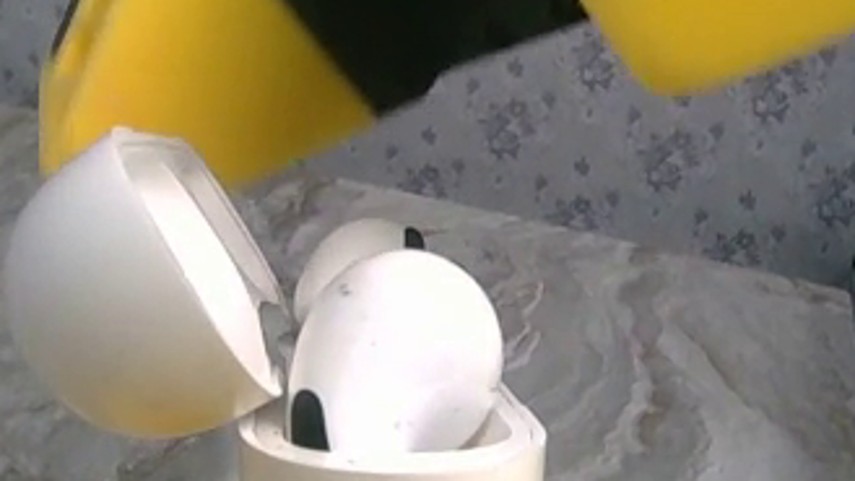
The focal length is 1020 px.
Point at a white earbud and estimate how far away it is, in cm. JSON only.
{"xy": [393, 375], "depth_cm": 7.1}
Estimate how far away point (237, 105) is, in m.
0.17
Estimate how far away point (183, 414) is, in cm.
7.0
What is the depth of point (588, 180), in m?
0.74
